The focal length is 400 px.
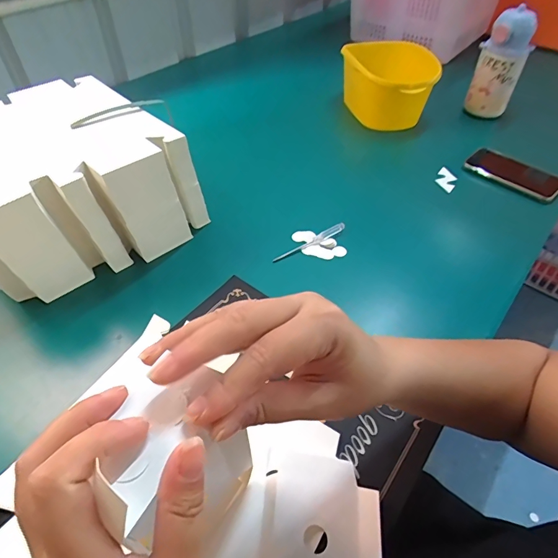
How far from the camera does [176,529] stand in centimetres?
16.7

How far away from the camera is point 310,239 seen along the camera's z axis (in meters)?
0.57

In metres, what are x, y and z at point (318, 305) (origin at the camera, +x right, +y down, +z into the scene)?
(0.021, 0.014, 0.217)

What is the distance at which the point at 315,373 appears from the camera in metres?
0.22

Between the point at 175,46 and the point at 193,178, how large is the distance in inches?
27.69

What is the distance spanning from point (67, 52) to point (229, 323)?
91.3cm

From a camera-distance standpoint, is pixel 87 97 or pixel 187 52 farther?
pixel 187 52

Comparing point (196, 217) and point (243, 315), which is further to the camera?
point (196, 217)

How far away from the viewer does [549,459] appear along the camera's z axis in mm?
337

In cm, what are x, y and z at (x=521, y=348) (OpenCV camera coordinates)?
(21.6, 6.2, 36.1)

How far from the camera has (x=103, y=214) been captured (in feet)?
1.55

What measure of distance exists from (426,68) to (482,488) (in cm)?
100.4

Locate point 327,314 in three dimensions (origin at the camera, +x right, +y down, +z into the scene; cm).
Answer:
(2.5, 1.8, 21.1)

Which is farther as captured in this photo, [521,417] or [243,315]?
[521,417]

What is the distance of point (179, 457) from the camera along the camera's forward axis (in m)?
0.17

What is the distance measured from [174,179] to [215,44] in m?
0.82

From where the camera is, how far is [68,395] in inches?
23.89

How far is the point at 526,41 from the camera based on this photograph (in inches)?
28.85

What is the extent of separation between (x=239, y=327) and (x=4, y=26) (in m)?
0.86

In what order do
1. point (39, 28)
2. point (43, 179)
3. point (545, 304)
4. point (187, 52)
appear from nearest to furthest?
1. point (43, 179)
2. point (39, 28)
3. point (187, 52)
4. point (545, 304)

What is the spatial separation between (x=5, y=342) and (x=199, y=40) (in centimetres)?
91.6

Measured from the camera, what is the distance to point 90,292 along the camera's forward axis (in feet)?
1.77

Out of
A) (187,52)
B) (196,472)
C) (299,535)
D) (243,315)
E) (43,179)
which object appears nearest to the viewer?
(196,472)
